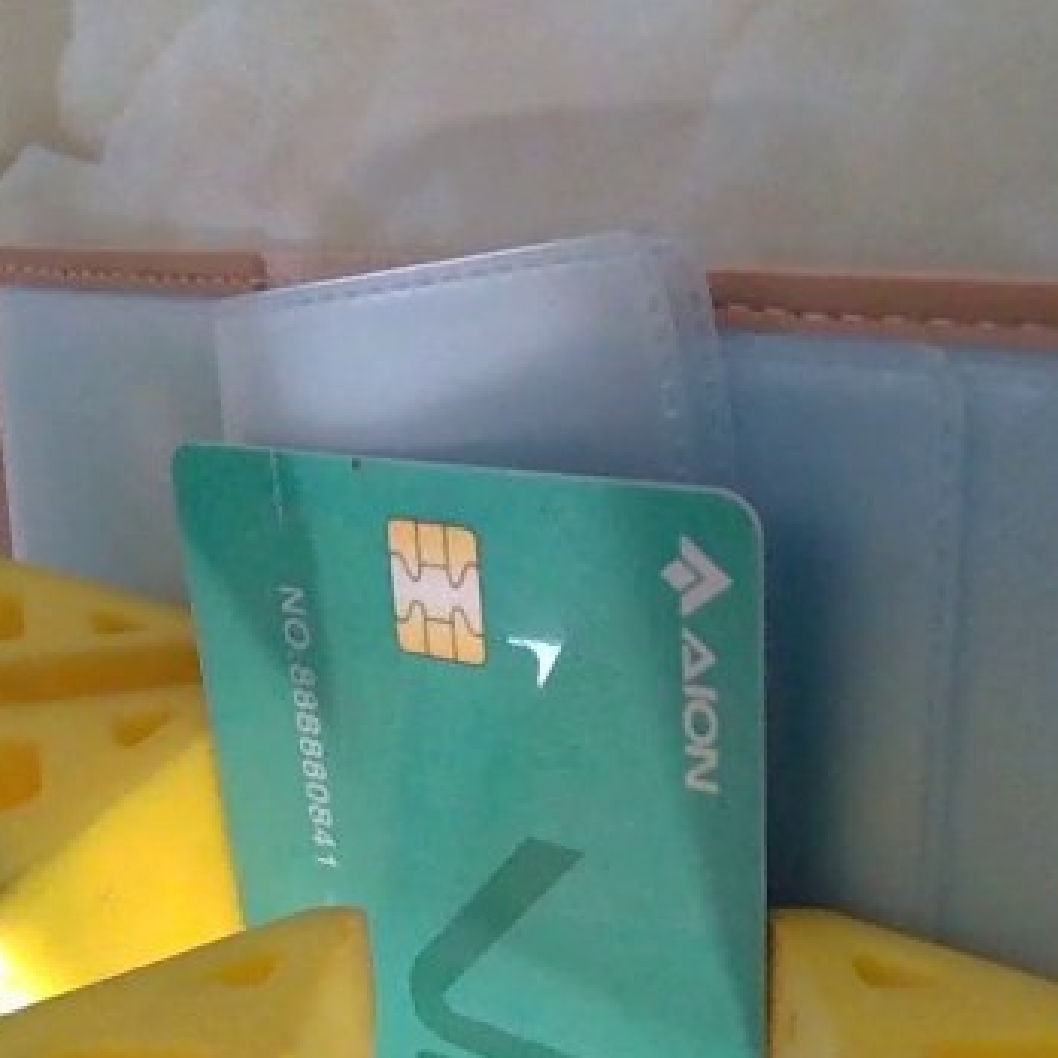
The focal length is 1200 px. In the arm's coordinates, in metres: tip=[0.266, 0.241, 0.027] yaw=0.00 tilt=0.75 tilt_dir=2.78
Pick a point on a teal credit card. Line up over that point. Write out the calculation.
Teal credit card: at (483, 680)
Where the gripper would land: (570, 969)
Offset right in the picture ≈ -0.007 m
Offset up in the picture ≈ 0.023 m
Picture right, in the arm's axes = (cos(yaw), sin(yaw)) = (cos(0.00), sin(0.00)) = (1.000, 0.000)
Picture up, in the arm's axes = (-sin(yaw), cos(yaw)) = (0.000, 1.000)
Move = offset right * picture right + offset up * picture up = -0.007 * (1.000, 0.000) + 0.023 * (0.000, 1.000) = (-0.007, 0.023) m
New position = tip + move = (0.266, 0.241) + (-0.007, 0.023) = (0.259, 0.264) m
Length of the move = sqrt((-0.007)^2 + 0.023^2) = 0.024 m
Lined up to begin with (within 0.02 m)? 0.024 >= 0.02, so no
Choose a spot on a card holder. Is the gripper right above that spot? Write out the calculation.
Card holder: at (968, 504)
Where the gripper would land: (570, 969)
Offset right in the picture ≈ 0.025 m
Offset up in the picture ≈ 0.039 m
Picture right, in the arm's axes = (cos(yaw), sin(yaw)) = (cos(0.00), sin(0.00)) = (1.000, 0.000)
Picture up, in the arm's axes = (-sin(yaw), cos(yaw)) = (0.000, 1.000)
Move = offset right * picture right + offset up * picture up = 0.025 * (1.000, 0.000) + 0.039 * (0.000, 1.000) = (0.025, 0.039) m
New position = tip + move = (0.266, 0.241) + (0.025, 0.039) = (0.291, 0.280) m
Length of the move = sqrt(0.025^2 + 0.039^2) = 0.046 m
Lined up (within 0.02 m)? 0.046 >= 0.02, so no
